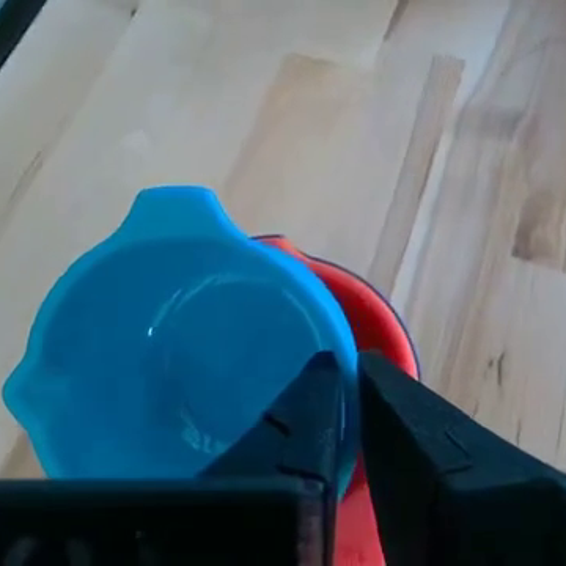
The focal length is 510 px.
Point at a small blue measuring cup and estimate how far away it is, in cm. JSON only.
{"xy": [187, 319], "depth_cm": 12.4}
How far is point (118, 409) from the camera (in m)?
0.12
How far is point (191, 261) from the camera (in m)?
0.12
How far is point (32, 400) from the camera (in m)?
0.11
